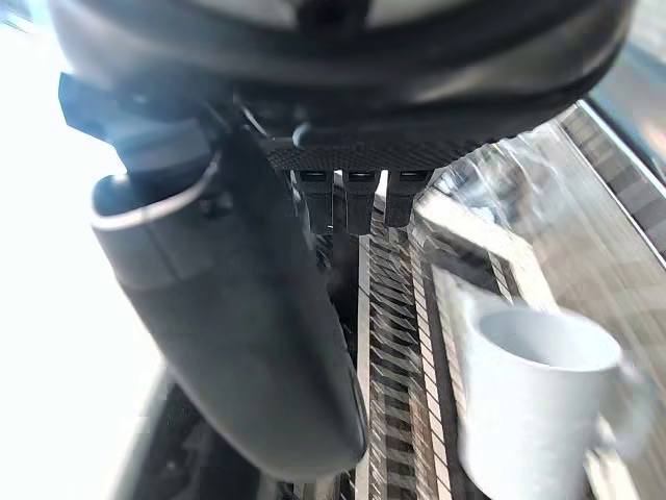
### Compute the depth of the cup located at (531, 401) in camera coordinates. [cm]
approx. 17.4 cm

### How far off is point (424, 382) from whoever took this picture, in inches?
approx. 16.1 in

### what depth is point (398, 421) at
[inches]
approx. 14.3 in

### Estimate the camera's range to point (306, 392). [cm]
approx. 7.2 cm

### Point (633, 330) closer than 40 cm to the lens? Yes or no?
no

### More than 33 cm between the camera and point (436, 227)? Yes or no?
yes

